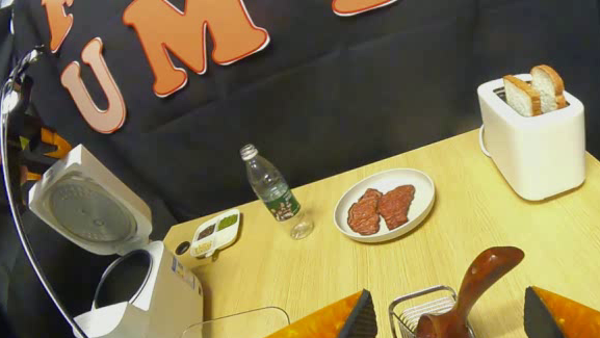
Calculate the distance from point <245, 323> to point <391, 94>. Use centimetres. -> 61.8 cm
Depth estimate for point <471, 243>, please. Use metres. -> 0.424 m
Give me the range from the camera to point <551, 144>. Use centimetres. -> 34.6 cm
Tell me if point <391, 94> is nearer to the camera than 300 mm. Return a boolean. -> false
